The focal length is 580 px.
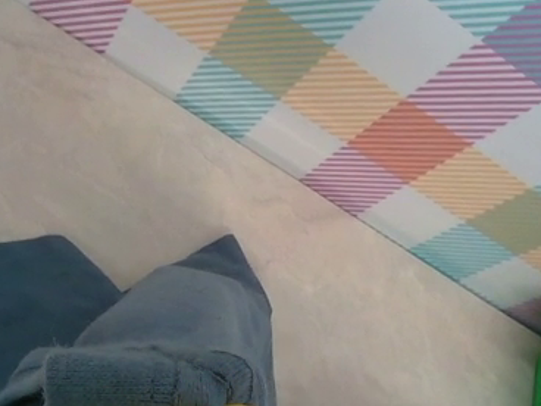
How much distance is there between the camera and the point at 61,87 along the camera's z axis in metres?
0.55

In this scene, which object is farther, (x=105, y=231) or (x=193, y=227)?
(x=193, y=227)

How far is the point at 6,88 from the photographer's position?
519 millimetres

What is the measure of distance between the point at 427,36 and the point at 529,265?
0.35 meters

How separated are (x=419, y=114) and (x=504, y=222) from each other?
0.615ft

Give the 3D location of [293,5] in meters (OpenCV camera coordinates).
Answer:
(0.019, -0.172, 0.512)

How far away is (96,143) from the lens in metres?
0.55

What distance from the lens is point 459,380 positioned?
0.69m

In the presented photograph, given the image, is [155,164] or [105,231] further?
[155,164]

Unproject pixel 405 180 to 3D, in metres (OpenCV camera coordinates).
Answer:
(0.147, -0.025, 0.655)

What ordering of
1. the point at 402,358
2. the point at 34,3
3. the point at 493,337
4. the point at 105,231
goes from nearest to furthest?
the point at 105,231
the point at 34,3
the point at 402,358
the point at 493,337

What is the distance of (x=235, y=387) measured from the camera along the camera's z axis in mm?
90

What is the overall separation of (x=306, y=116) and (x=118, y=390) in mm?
540

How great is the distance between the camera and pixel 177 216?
0.57m

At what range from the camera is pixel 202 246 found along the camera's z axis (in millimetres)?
567

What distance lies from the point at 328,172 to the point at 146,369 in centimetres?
59.0

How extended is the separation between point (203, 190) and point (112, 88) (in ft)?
0.46

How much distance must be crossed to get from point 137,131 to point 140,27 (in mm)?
102

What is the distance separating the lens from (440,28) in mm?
501

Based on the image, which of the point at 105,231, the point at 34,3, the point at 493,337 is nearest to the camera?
the point at 105,231

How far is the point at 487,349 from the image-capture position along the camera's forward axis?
73.8cm

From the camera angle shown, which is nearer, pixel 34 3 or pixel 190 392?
pixel 190 392

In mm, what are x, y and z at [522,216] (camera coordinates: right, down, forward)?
(276, 16, 661)
